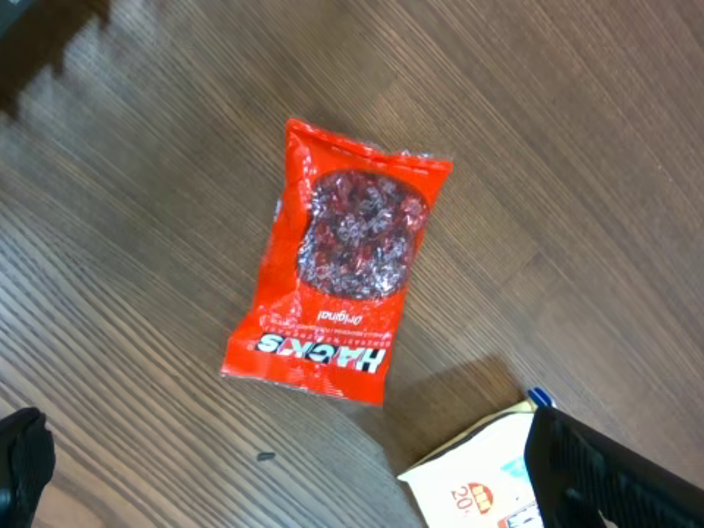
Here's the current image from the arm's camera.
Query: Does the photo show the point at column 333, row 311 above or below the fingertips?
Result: The point at column 333, row 311 appears above the fingertips in the photo.
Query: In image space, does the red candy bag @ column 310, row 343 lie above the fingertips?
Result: Yes.
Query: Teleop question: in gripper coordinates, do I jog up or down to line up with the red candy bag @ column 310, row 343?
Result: In the gripper's frame, pointing straight at the red candy bag @ column 310, row 343 requires the gripper to move down.
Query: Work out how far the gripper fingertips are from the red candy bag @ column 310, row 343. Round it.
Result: The distance separating the red candy bag @ column 310, row 343 from the fingertips is 20 cm.
